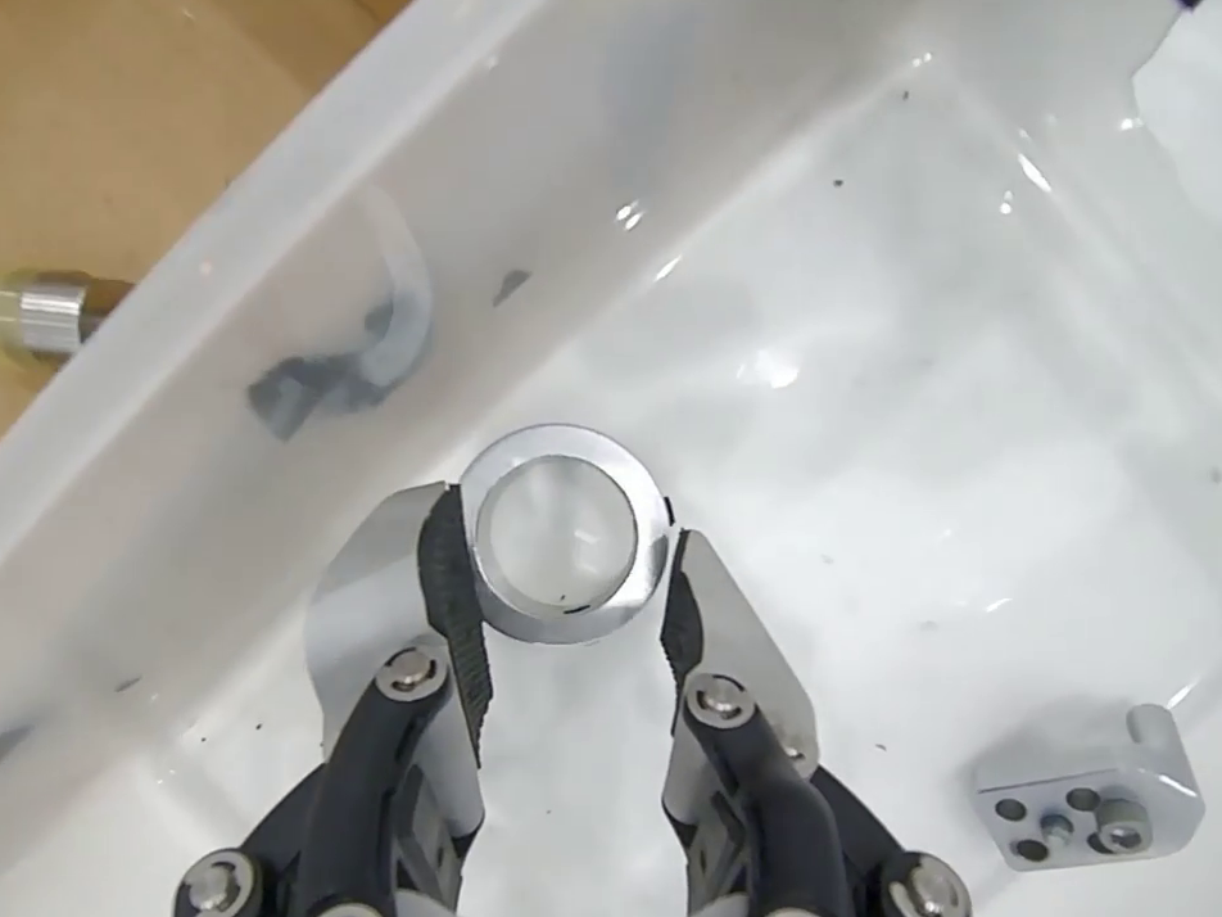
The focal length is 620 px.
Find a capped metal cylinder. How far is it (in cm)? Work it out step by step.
Position in the image: (16, 310)
Endpoints: (22, 361), (25, 270)
Apparent size = √((25 - 22)² + (361 - 270)²) = 91 px
Physical size ≈ 2.4 cm
Depth = focal length × physical size / apparent size = 620 × 2.4 / 91 = 16.4 cm
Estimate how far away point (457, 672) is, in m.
0.096
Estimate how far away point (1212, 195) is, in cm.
13.5
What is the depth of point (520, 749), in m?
0.153
